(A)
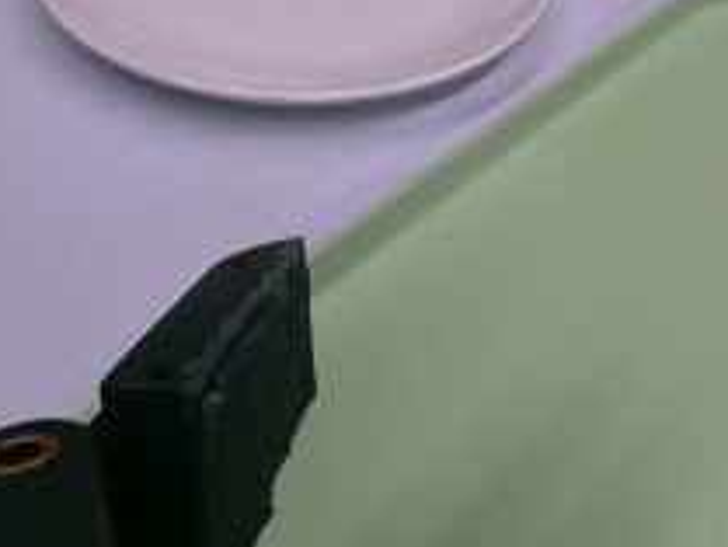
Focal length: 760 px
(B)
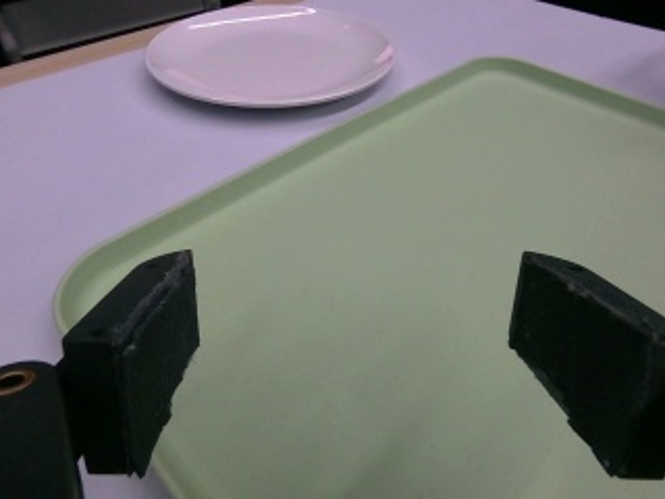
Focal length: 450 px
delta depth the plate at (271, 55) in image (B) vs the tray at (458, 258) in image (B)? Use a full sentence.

The plate at (271, 55) in image (B) is farther from the camera than the tray at (458, 258) in image (B) by 6.2 in.

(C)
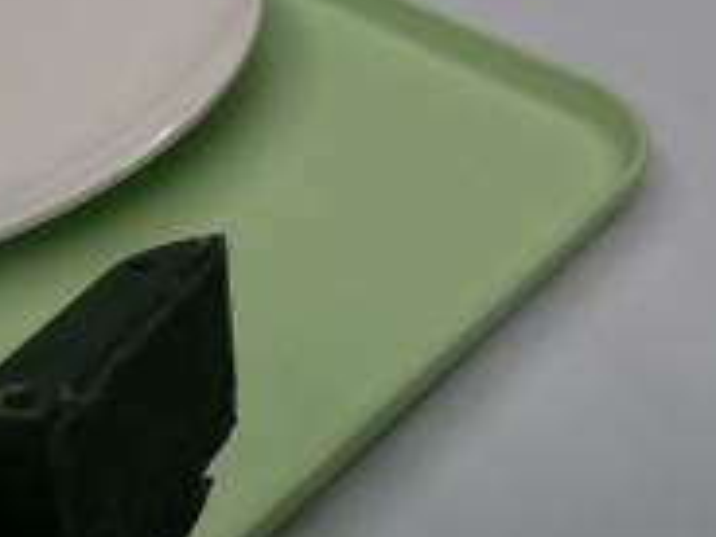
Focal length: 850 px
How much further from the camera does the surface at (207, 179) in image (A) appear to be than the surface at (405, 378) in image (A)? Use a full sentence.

The surface at (207, 179) in image (A) is more remote from the camera than the surface at (405, 378) in image (A) by 1.9 in.

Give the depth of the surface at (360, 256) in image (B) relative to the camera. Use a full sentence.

The distance between the lens and the surface at (360, 256) in image (B) is 9.0 in.

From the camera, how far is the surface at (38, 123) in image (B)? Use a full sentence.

The surface at (38, 123) in image (B) is at a depth of 12.2 in.

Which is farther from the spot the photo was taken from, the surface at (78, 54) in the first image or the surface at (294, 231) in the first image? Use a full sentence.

Of the surface at (78, 54) in the first image and the surface at (294, 231) in the first image, the more distant from the viewpoint is the surface at (78, 54) in the first image.

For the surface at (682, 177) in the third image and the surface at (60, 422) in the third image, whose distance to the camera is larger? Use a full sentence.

In terms of distance to the camera, between the surface at (682, 177) in the third image and the surface at (60, 422) in the third image the larger belongs to the surface at (682, 177) in the third image.

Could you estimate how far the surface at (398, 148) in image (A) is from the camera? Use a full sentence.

Judging by eye, the surface at (398, 148) in image (A) is 10.5 in from the camera.

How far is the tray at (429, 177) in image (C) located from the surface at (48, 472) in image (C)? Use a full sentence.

Measured in 3D, the distance from the tray at (429, 177) in image (C) to the surface at (48, 472) in image (C) is 7.0 in.

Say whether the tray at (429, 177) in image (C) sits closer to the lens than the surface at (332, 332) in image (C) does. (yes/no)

No

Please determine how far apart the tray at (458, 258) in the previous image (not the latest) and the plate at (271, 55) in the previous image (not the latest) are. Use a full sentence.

distance from the tray at (458, 258) in the previous image (not the latest) to the plate at (271, 55) in the previous image (not the latest) is roughly 10.3 in

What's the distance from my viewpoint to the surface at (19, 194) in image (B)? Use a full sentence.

Judging by eye, the surface at (19, 194) in image (B) is 10.1 in from the camera.

